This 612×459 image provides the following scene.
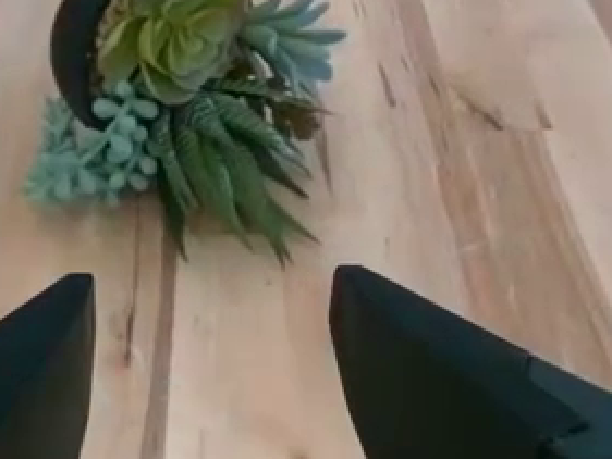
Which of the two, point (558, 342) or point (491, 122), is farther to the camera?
point (491, 122)

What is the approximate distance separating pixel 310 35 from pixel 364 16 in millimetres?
105

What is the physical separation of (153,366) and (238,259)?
0.061 metres

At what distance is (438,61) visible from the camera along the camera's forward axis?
0.396m

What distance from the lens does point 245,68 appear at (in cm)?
31.6

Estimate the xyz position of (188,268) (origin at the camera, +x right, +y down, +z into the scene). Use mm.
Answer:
(-52, 17, 310)

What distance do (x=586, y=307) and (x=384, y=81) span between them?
0.149m

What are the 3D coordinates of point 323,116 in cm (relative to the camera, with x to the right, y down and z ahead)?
(0.7, -5.8, 36.8)

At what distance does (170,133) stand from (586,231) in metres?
0.183

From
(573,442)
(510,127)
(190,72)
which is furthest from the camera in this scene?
(510,127)

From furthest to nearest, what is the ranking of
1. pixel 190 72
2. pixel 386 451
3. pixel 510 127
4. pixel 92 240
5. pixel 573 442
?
pixel 510 127 > pixel 92 240 > pixel 190 72 > pixel 386 451 > pixel 573 442

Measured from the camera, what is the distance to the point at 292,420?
0.274 metres

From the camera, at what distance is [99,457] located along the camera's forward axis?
0.260 meters

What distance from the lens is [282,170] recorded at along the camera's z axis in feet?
1.109

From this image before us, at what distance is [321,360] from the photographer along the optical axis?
11.40 inches

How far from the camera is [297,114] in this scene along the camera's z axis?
31.6 cm

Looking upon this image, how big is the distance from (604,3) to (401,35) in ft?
0.378

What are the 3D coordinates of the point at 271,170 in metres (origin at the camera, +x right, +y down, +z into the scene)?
(-0.018, -0.028, 0.338)

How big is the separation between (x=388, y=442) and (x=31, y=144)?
12.12 inches

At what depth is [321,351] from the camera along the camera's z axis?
292 millimetres

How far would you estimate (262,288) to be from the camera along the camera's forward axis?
30.7cm

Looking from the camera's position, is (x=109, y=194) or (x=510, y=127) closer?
(x=109, y=194)

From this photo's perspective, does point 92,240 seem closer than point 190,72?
No
